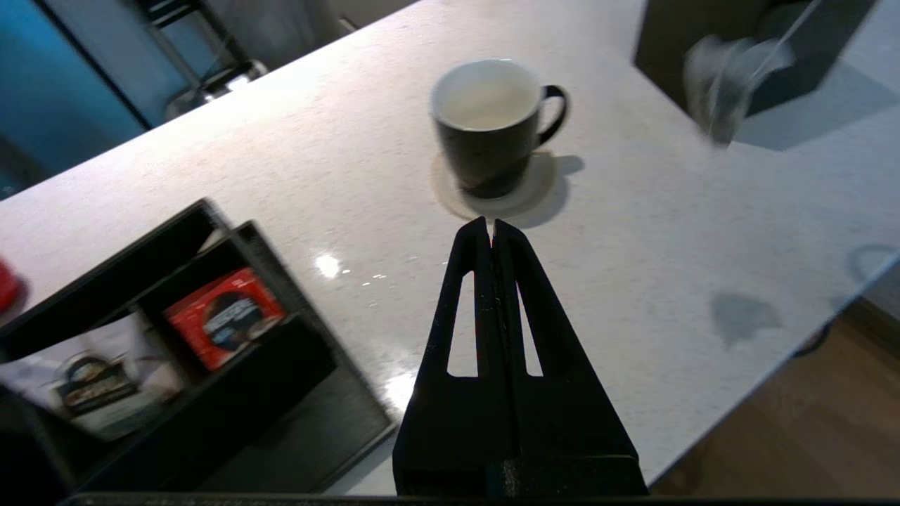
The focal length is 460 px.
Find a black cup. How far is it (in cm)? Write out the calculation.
Pixel: (489, 95)
Edges: (451, 167), (525, 69)
Apparent span = sqrt((525 - 451)**2 + (167 - 69)**2) = 123 px
Actual span ~ 10.2 cm
Depth = focal length * actual span / apparent span = 460 * 10.2 / 123 = 38.1 cm
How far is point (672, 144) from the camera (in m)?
0.46
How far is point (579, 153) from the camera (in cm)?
46.3
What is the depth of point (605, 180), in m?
0.44
